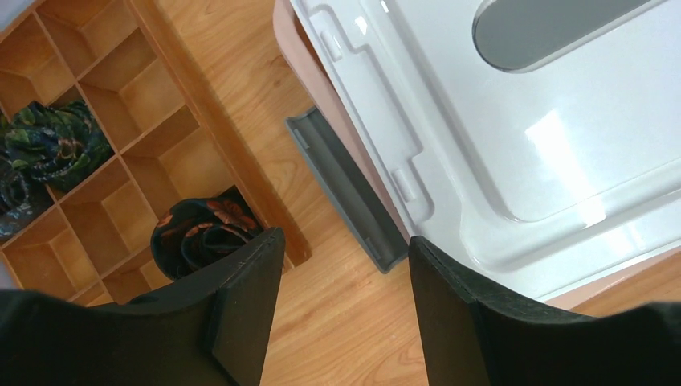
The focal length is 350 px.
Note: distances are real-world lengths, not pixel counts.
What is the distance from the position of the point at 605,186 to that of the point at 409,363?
9.56 inches

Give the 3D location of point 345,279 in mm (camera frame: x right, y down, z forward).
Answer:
(-1, 78, 327)

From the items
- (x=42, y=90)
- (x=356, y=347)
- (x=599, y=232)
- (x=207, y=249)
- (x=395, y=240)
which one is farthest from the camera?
(x=42, y=90)

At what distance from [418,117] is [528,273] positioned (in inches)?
3.18

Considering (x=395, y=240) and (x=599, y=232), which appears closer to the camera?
(x=599, y=232)

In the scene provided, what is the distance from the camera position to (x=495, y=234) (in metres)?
0.149

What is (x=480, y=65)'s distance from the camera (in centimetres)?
14.5

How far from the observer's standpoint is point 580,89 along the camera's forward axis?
0.139 meters

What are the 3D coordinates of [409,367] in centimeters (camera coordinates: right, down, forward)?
(5.8, 15.7, 31.7)

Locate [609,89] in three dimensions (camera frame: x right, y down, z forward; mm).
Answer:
(105, -43, 137)

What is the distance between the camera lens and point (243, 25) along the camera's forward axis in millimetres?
338

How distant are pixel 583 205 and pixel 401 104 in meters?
0.085

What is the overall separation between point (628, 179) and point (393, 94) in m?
0.100

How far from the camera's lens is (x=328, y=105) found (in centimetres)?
17.6

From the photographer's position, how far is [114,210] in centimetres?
36.9

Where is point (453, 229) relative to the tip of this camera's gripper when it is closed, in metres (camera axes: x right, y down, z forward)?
(0.047, -0.004, 0.002)

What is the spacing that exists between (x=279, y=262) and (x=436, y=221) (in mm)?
69

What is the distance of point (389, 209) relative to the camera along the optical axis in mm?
168

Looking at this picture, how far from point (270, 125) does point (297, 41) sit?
0.168m

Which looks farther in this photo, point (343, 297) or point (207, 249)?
point (343, 297)

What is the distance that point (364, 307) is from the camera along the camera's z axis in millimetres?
324

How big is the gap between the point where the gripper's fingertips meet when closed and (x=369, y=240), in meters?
0.038

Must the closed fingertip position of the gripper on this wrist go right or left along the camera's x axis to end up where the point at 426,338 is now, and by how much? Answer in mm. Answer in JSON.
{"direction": "right", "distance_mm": 27}

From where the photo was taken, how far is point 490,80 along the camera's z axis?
0.145 m

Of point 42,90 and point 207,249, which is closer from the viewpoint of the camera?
point 207,249

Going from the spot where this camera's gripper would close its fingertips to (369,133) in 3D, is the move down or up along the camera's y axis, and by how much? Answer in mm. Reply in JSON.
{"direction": "up", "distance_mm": 47}

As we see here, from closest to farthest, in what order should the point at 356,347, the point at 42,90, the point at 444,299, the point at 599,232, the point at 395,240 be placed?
the point at 444,299
the point at 599,232
the point at 395,240
the point at 356,347
the point at 42,90
